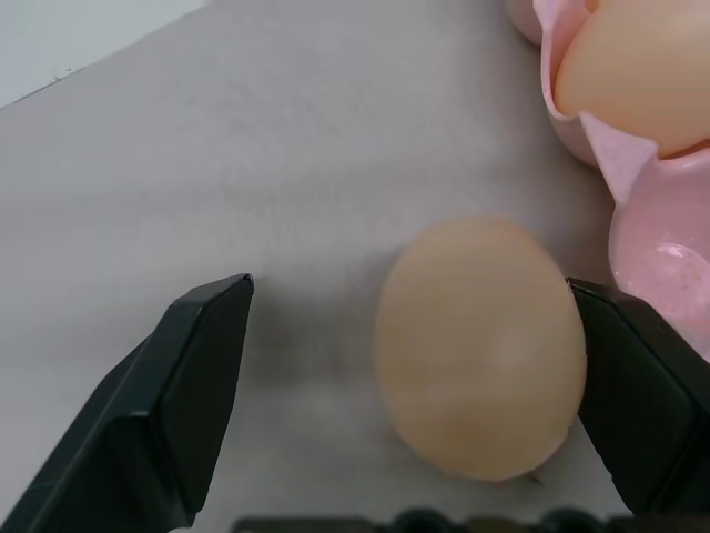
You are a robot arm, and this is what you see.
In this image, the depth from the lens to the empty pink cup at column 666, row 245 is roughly 100 millimeters.
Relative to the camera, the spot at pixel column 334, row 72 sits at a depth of 128 millimeters.
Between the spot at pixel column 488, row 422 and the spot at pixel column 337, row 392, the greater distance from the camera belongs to the spot at pixel column 337, row 392.
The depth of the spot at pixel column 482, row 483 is 87 millimeters.
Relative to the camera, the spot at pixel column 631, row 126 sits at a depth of 87 millimeters.
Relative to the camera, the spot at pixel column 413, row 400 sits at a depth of 80 millimeters.
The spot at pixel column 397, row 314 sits 85 millimeters from the camera.
